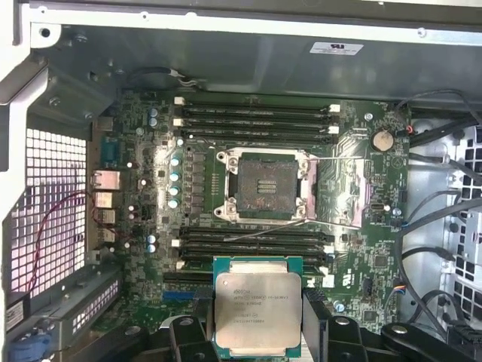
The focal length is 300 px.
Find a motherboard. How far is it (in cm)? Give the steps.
Position in the image: (215, 173)
Edges: (98, 210), (404, 211)
Size in the image = √((404 - 98)² + (211 - 210)²) = 306 px
Physical size ≈ 30.6 cm
Distance from the camera = focal length × physical size / size in the image = 300 × 30.6 / 306 = 30.0 cm
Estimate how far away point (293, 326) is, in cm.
14.4
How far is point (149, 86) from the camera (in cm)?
28.6
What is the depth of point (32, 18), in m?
0.146
